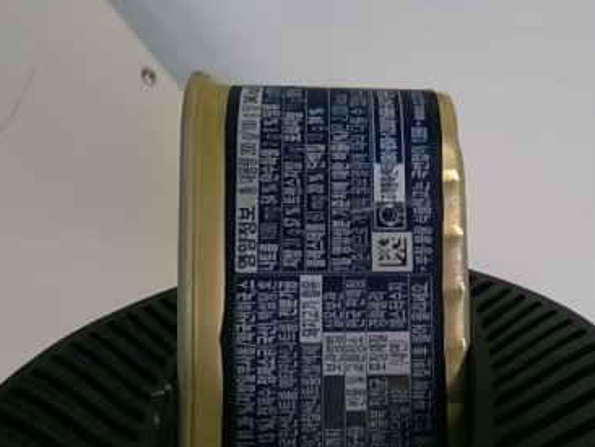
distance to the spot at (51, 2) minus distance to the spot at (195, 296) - 40.2cm
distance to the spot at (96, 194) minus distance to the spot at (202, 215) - 38.8cm
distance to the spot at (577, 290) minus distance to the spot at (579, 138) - 8.8cm
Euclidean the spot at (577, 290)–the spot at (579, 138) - 17.7cm
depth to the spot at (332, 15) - 54.9cm
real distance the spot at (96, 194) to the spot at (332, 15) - 24.1cm
